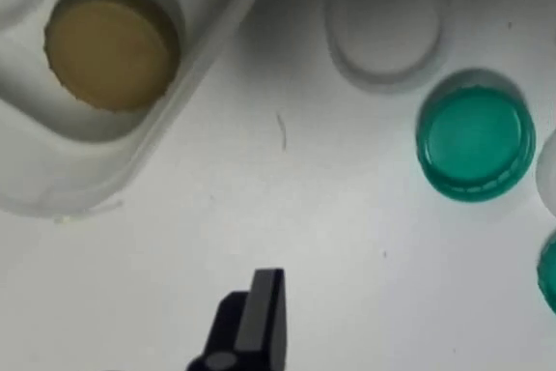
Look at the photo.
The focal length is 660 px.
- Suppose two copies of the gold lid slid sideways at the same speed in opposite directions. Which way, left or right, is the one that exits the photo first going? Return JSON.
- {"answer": "left"}
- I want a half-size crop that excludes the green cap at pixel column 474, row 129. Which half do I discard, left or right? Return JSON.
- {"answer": "right"}
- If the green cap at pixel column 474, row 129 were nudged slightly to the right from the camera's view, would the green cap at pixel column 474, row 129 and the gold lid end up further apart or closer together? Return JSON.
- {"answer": "further apart"}
